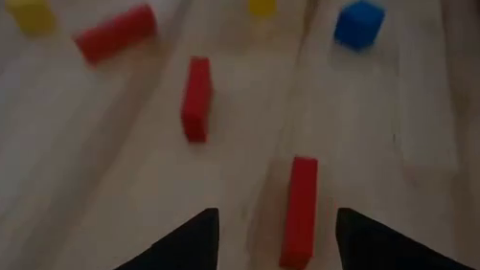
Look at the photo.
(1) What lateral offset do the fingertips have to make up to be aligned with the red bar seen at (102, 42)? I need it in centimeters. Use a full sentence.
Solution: The left-right offset of the red bar seen at (102, 42) with respect to the end effector is 14.5 centimeters left.
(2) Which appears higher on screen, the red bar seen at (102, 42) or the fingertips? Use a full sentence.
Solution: In the picture, the red bar seen at (102, 42) appears higher than the fingertips.
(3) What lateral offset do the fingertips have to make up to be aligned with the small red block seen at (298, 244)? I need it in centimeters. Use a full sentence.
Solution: The left-right offset of the small red block seen at (298, 244) with respect to the end effector is 1.4 centimeters right.
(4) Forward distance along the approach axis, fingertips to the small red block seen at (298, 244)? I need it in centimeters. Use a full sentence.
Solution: Looking down the gripper's axis, the fingertips are behind the small red block seen at (298, 244) by 4.4 centimeters.
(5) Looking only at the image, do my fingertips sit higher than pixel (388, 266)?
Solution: Yes.
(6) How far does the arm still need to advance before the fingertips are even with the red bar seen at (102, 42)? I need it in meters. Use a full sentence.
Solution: In the gripper's forward direction, the gap from the tips to the red bar seen at (102, 42) measures 0.201 meters.
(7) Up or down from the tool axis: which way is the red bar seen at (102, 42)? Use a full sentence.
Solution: In the gripper's own frame, pointing straight at the red bar seen at (102, 42) requires the gripper to move up.
